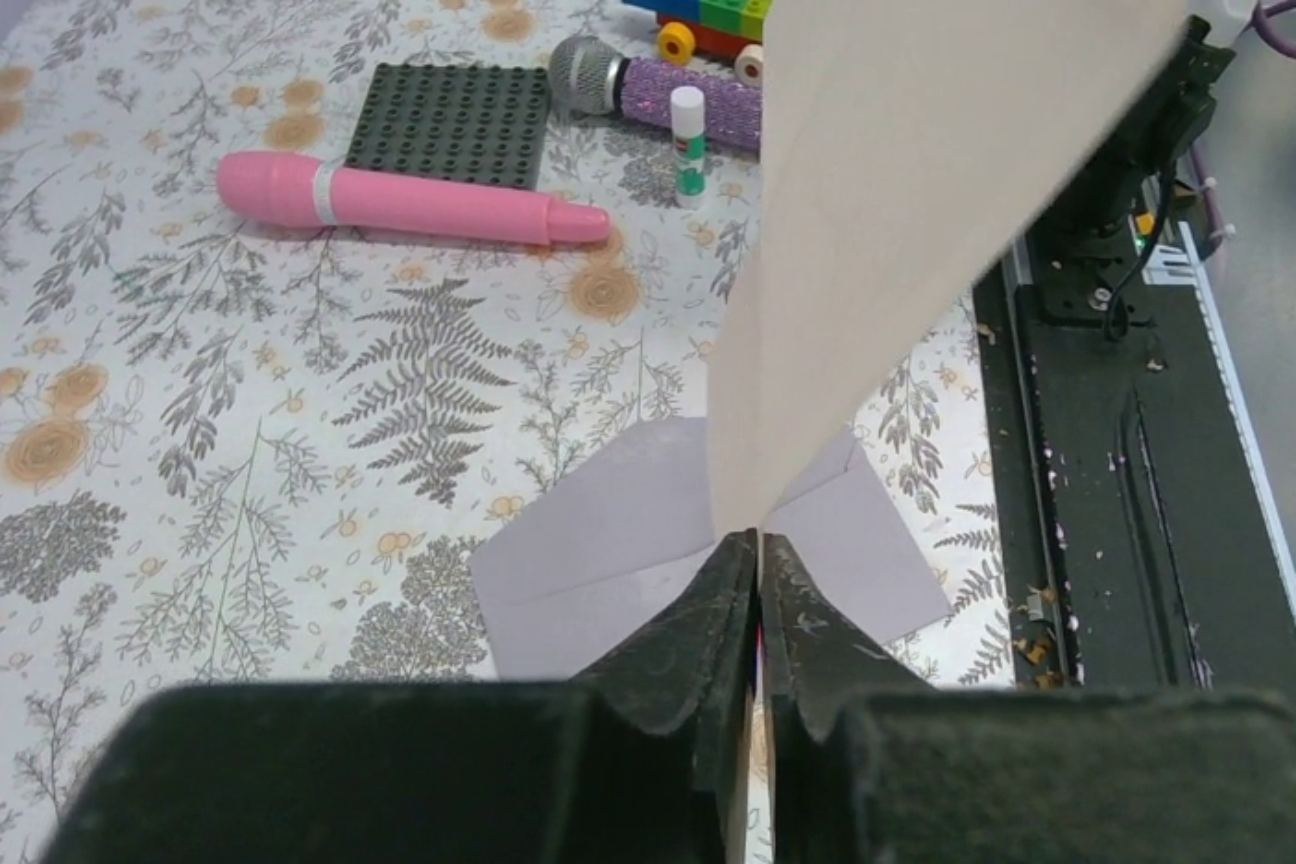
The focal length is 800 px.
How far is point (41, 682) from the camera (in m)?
0.370
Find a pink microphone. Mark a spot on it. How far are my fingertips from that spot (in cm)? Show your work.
Where the fingertips would meet: pixel (752, 551), depth ≈ 14.9 cm
Pink microphone: pixel (290, 192), depth ≈ 47.6 cm
Forward = object depth − fingertip depth = 47.6 − 14.9 = 32.7 cm
Right of the fingertips ≈ -28.5 cm
Down from the fingertips ≈ -17.5 cm
Total distance = √(forward² + right² + down²) = √(32.7² + (-28.5)² + (-17.5)²) = 46.8 cm
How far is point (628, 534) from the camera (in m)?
0.419
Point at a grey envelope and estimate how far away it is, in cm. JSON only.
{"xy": [595, 558], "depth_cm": 41.3}
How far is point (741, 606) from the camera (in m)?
0.107
